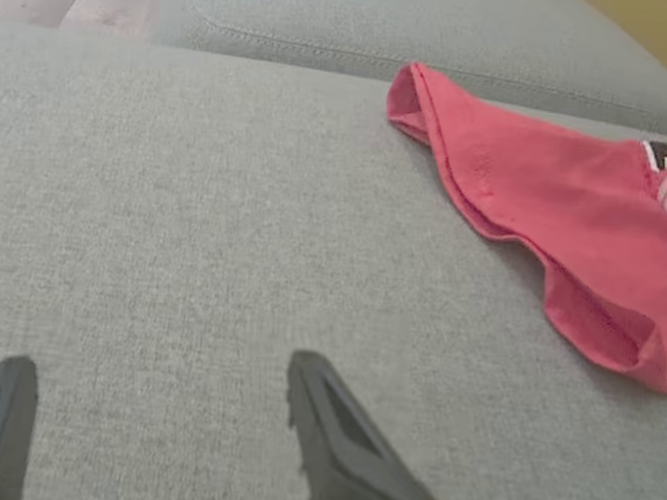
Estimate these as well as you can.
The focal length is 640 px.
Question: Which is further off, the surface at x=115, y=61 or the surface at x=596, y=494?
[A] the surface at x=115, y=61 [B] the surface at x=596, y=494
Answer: [A] the surface at x=115, y=61

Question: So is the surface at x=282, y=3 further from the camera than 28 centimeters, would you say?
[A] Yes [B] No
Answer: [A] Yes

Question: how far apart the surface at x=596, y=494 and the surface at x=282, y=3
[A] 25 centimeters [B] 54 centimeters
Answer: [B] 54 centimeters

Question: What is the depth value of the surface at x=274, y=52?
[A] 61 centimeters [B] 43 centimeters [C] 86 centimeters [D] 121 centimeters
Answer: [A] 61 centimeters

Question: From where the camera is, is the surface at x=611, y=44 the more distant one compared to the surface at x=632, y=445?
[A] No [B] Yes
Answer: [B] Yes

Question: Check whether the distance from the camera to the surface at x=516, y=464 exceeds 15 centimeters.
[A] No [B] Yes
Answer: [B] Yes

